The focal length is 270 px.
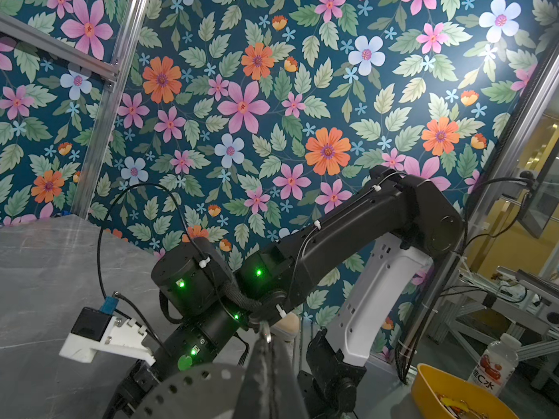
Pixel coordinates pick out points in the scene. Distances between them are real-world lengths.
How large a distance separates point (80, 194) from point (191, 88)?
448mm

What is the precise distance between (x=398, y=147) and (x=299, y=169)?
0.258 m

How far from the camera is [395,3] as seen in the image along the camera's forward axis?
2.083 ft

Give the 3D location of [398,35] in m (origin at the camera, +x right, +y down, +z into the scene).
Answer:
(0.285, -0.395, 0.644)

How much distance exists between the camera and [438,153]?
0.675 metres

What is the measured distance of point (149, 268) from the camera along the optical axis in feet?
2.234

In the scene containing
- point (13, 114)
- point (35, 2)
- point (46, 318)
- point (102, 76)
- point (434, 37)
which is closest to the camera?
point (46, 318)

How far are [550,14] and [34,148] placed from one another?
4.011ft

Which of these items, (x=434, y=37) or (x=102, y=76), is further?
(x=102, y=76)

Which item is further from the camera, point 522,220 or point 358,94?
point 358,94

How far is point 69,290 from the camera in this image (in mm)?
511

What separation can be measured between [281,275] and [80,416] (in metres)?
0.308

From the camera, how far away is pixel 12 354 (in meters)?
0.366

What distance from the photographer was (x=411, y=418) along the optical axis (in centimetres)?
59.3

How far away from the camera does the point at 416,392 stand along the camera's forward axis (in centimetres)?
63.5

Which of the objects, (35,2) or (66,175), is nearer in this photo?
(35,2)

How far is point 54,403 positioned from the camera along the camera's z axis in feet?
1.111

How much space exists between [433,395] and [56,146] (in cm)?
103.8

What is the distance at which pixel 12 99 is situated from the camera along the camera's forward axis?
0.531m

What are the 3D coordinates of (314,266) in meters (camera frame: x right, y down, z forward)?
(0.042, 0.066, 0.338)

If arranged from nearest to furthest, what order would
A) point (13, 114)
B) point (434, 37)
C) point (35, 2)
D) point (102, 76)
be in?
point (35, 2) → point (13, 114) → point (434, 37) → point (102, 76)

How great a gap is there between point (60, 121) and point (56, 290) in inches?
15.94

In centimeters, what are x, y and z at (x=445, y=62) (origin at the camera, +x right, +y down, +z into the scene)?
(39.7, -33.0, 64.6)
